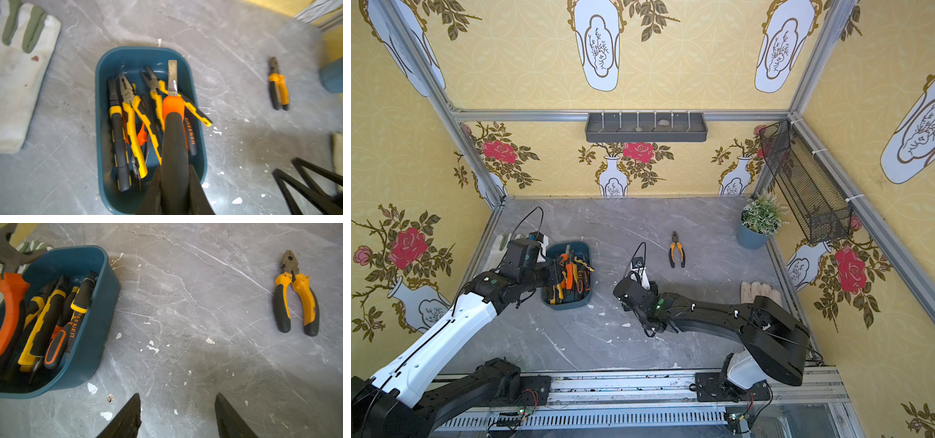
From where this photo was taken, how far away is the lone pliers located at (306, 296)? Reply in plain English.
From where the picture was taken, the lone pliers located at (306, 296) is about 201 mm away.

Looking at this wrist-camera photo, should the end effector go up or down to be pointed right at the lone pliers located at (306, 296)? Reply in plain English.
To be aimed dead at the lone pliers located at (306, 296), I should move in my camera view up.

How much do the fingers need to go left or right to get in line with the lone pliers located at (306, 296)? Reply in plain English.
For the fingers to line up with the lone pliers located at (306, 296), the hand should shift 218 mm to the right.

